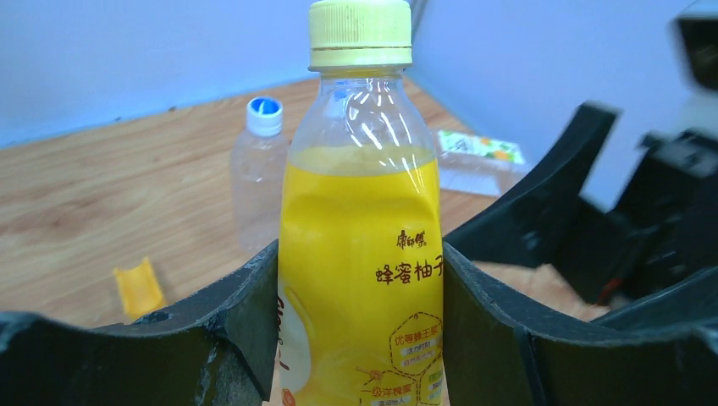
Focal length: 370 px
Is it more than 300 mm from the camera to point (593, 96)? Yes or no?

Yes.

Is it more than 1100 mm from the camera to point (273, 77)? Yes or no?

No.

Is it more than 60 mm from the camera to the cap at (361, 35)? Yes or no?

Yes.

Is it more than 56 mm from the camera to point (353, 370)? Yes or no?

Yes.

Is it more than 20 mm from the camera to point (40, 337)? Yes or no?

Yes.

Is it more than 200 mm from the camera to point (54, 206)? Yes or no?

Yes.

